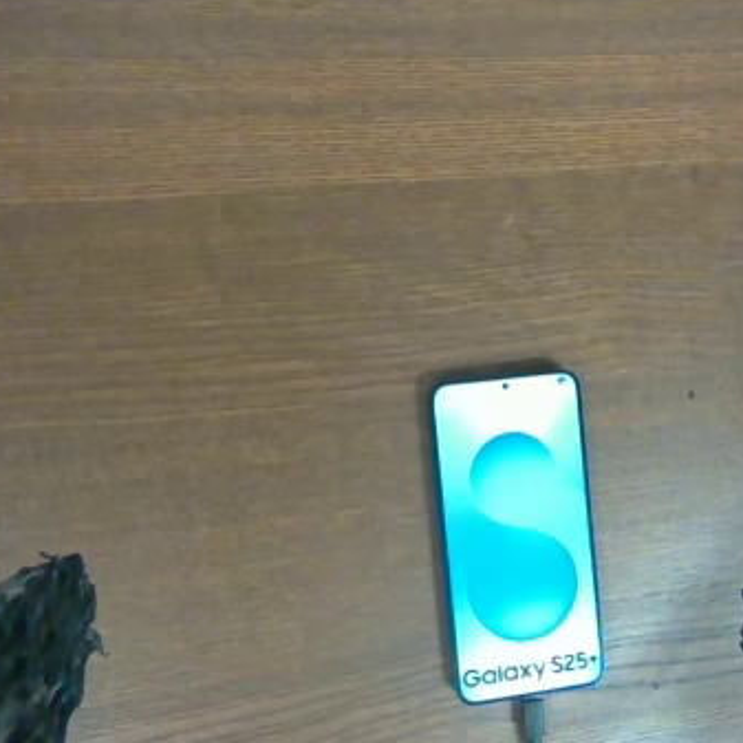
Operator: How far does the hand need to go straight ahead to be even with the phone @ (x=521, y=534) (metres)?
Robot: Approximately 0.205 m.
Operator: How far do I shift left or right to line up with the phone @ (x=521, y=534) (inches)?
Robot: Right by 1.7 in.
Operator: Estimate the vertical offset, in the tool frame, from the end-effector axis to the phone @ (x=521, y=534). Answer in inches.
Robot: Down by 6.5 in.
